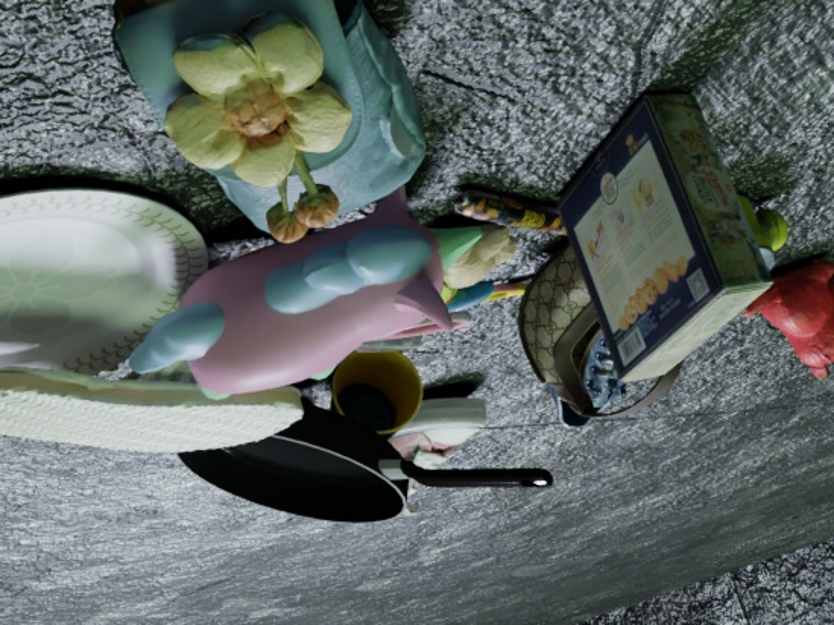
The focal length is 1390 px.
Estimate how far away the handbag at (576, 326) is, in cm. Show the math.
Edge pixels: (530, 278), (648, 407)
True span ≈ 13.3 cm
Span in pixels = √((648 - 530)² + (407 - 278)²) = 175 px
Depth = focal length · true span / span in pixels = 1390 · 13.3 / 175 = 105.6 cm
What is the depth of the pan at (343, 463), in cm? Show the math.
Edge pixels: (180, 456), (551, 482)
True span ≈ 30.8 cm
Span in pixels = √((551 - 180)² + (482 - 456)²) = 372 px
Depth = focal length · true span / span in pixels = 1390 · 30.8 / 372 = 115.1 cm
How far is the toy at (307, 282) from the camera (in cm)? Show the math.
Edge pixels: (129, 364), (441, 255)
True span ≈ 21.6 cm
Span in pixels = √((441 - 129)² + (364 - 255)²) = 330 px
Depth = focal length · true span / span in pixels = 1390 · 21.6 / 330 = 91.0 cm
